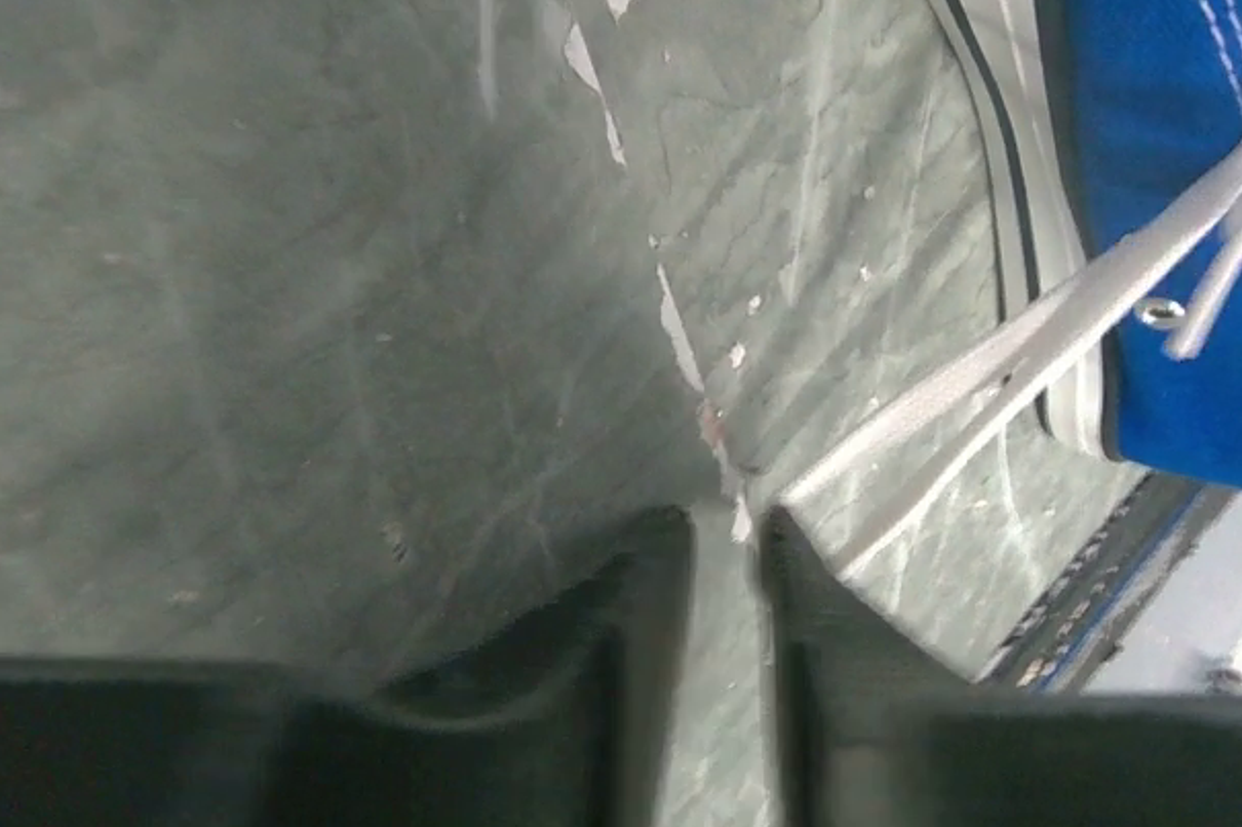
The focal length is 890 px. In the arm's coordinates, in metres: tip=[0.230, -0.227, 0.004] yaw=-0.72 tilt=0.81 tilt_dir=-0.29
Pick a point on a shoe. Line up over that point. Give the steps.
Shoe: pixel (1210, 56)
Going straight down, the gripper lands at: (695, 501)
Gap right in the picture ≈ 0.051 m
Gap up in the picture ≈ 0.072 m
Picture right, in the arm's axes = (cos(yaw), sin(yaw)) = (cos(-0.72), sin(-0.72)) = (0.752, -0.659)
Picture up, in the arm's axes = (-sin(yaw), cos(yaw)) = (0.659, 0.752)
Move = gap right × picture right + gap up × picture up = 0.051 × (0.752, -0.659) + 0.072 × (0.659, 0.752) = (0.086, 0.021) m
Goal = tip + move = (0.230, -0.227) + (0.086, 0.021) = (0.316, -0.206) m
Length of the move = √(0.086² + 0.021²) = 0.089 m
Already lined up (within 0.02 m)? 0.089 ≥ 0.02, so no
